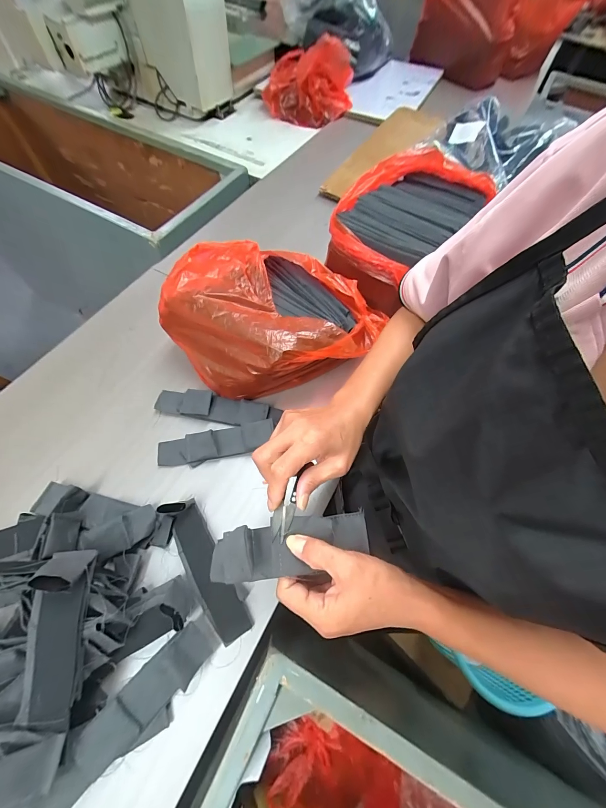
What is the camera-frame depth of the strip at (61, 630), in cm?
30.9
